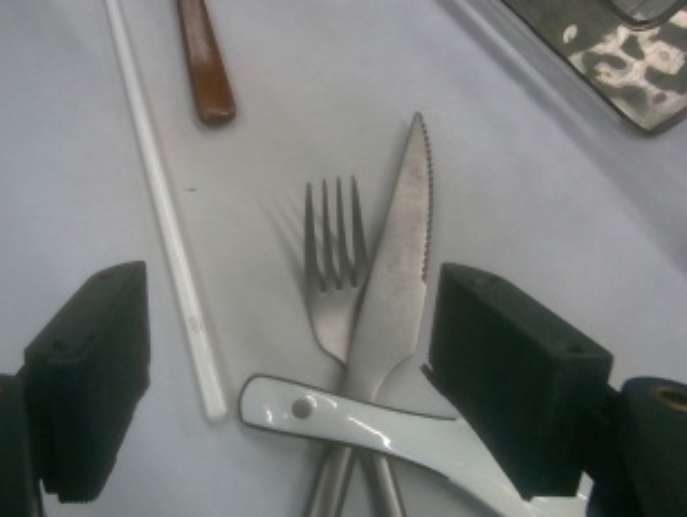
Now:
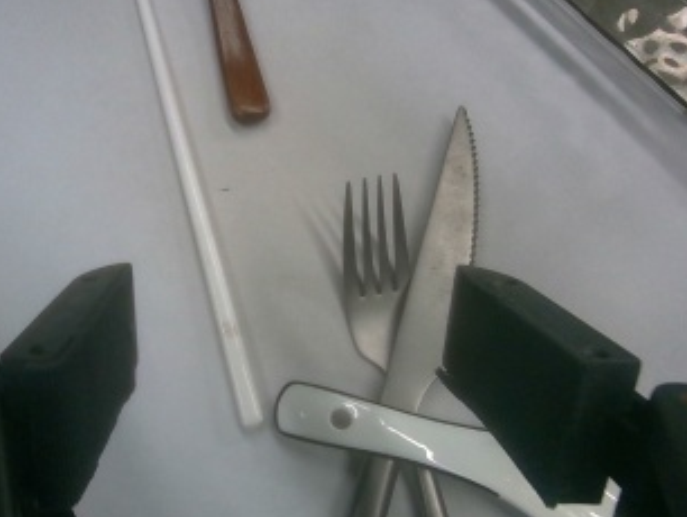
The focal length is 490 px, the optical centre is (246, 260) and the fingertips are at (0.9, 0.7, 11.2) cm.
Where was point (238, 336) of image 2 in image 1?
[203, 331]
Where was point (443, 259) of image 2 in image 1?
[400, 257]
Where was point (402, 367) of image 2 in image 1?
[360, 359]
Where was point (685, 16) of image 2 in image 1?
[621, 33]
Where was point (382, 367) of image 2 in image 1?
[342, 360]
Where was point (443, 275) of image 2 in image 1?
[400, 272]
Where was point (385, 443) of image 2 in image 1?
[344, 432]
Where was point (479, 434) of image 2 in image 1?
[435, 423]
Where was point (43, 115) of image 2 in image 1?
[10, 114]
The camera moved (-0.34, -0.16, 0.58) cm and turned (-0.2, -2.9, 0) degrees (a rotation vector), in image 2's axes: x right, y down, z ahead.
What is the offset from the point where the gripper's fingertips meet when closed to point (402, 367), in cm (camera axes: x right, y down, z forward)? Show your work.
In image 1: (360, 359)
Lens distortion: small
Corrected for the turn = (360, 359) rotated by (0.2, 2.9, 0) degrees = (386, 359)
Parallax in x = 386 - 402 = -16 px
Pixels from centre = 386 - 246 = 140 px
Depth = (focal length * move right - pixels from centre * move ahead) / parallax = (490 * (-0.34) - 140 * 0.58) / (-16) = (-166.6 - 81.2) / (-16) = -247.8 / (-16) = 15.5 cm
Right of the camera = (x - centre x) * depth / focal length = (402 - 246) * 15.5 / 490 = 4.9 cm
Down from the camera = (y - centre y) * depth / focal length = (367 - 260) * 15.5 / 490 = 3.4 cm
Offset = (right, down, depth) - fingertips = (4.9, 3.4, 15.5) - (0.9, 0.7, 11.2) = (4.0, 2.7, 4.3) cm
Between the fingers? no
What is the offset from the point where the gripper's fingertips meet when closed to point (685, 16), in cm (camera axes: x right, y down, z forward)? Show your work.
In image 1: (621, 33)
Lens distortion: small, but there's too little parallax to triangulate reliably
Estimated depth ≈ 19.6 cm
Right of the camera = (x - centre x) * depth / focal length = (685 - 246) * 19.6 / 490 = 17.6 cm
Down from the camera = (y - centre y) * depth / focal length = (16 - 260) * 19.6 / 490 = -9.8 cm
Offset = (right, down, depth) - fingertips = (17.6, -9.8, 19.6) - (0.9, 0.7, 11.2) = (16.7, -10.5, 8.4) cm
Between the fingers? no
